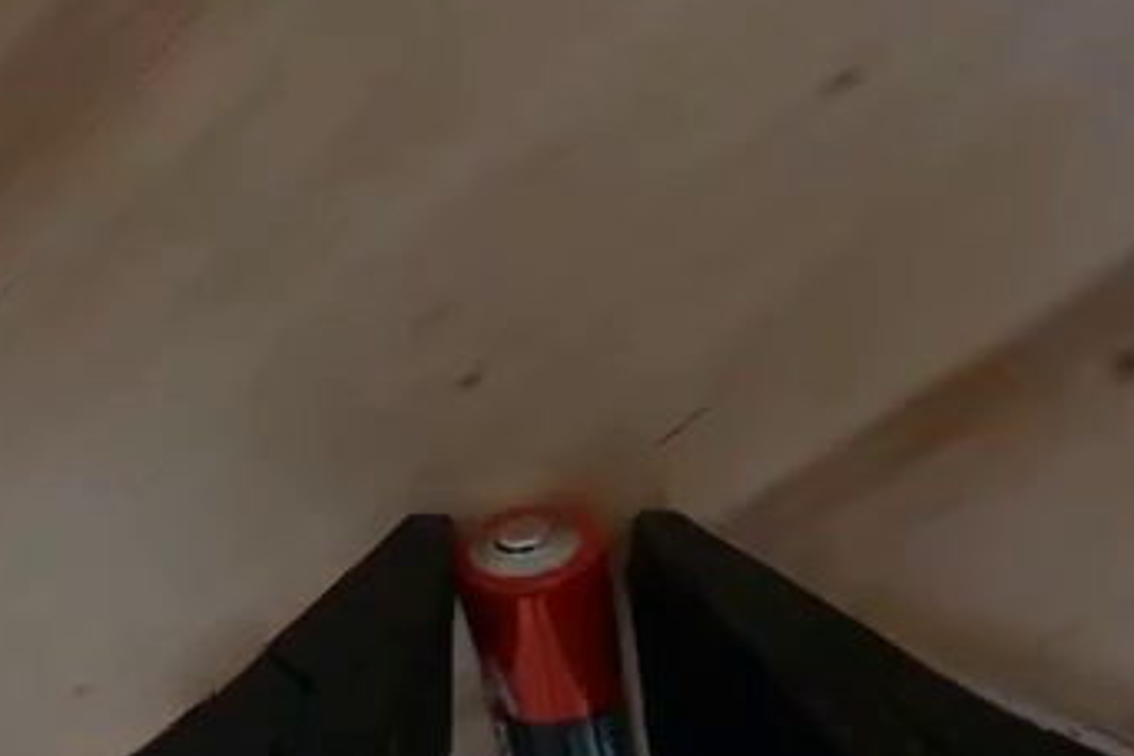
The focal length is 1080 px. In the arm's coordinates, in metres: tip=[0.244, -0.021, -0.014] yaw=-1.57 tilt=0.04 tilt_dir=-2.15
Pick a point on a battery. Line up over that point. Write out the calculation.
Battery: at (555, 734)
Where the gripper would land: (534, 565)
Offset right in the image: about 0.001 m
Offset up in the image: about -0.009 m
Image right, in the arm's axes = (cos(yaw), sin(yaw)) = (cos(-1.57), sin(-1.57)) = (0.001, -1.000)
Image up, in the arm's axes = (-sin(yaw), cos(yaw)) = (1.000, 0.001)
Move = offset right * image right + offset up * image up = 0.001 * (0.001, -1.000) + (-0.009) * (1.000, 0.001) = (-0.009, -0.001) m
Target = tip + move = (0.244, -0.021) + (-0.009, -0.001) = (0.235, -0.022) m
Length of the move = sqrt((-0.009)^2 + (-0.001)^2) = 0.009 m
Lined up before moving (within 0.02 m)? 0.009 < 0.02, so yes
